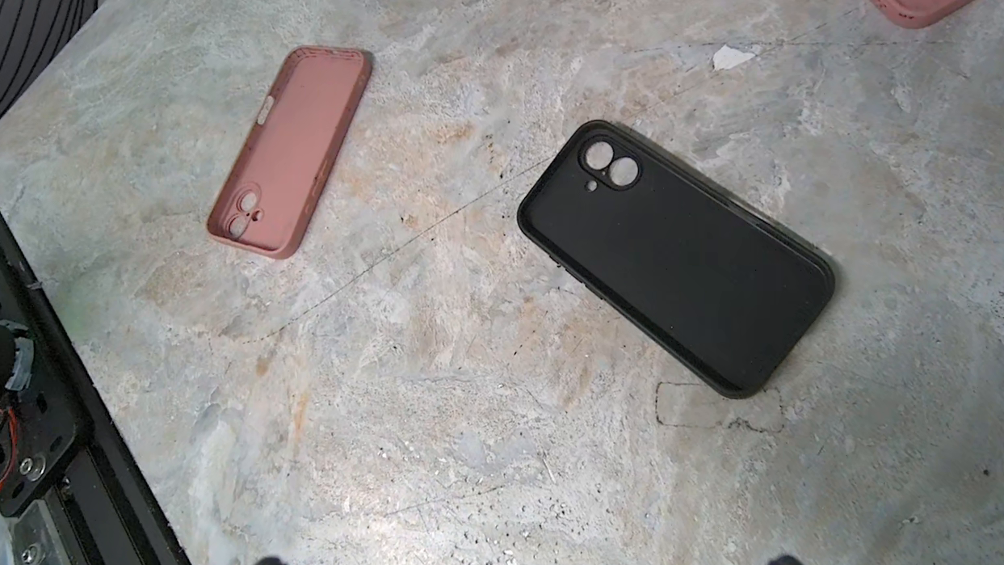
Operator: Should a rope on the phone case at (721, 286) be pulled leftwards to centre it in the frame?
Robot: Yes.
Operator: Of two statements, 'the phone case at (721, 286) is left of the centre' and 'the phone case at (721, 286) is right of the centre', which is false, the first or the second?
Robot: The first.
